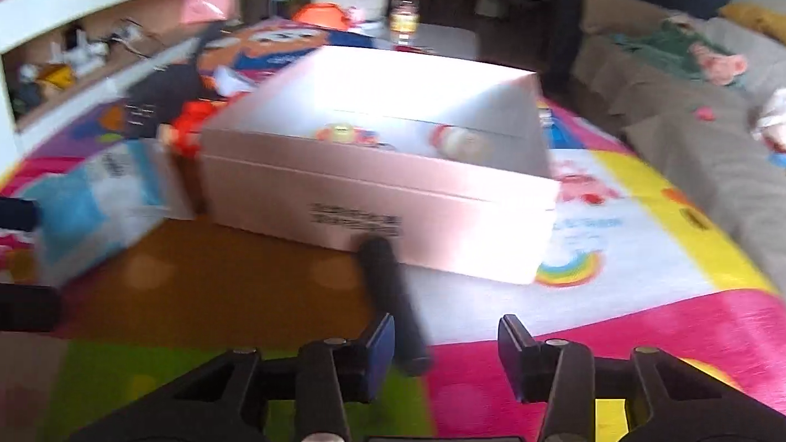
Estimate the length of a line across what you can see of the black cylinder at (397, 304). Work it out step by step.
Physical size ≈ 1.6 cm
Opposite edges: (377, 312), (410, 300)
Size in the image = sqrt((410 - 377)^2 + (312 - 300)^2) = 35 px
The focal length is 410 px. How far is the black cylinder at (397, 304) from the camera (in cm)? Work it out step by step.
Depth = focal length * physical size / size in the image = 410 * 1.6 / 35 = 18.7 cm
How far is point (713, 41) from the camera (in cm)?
149.9
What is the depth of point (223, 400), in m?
0.062
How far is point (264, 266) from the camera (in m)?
0.216
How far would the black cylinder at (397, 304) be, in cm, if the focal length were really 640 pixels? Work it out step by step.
Depth = focal length * physical size / size in the image = 640 * 1.6 / 35 = 29.3 cm
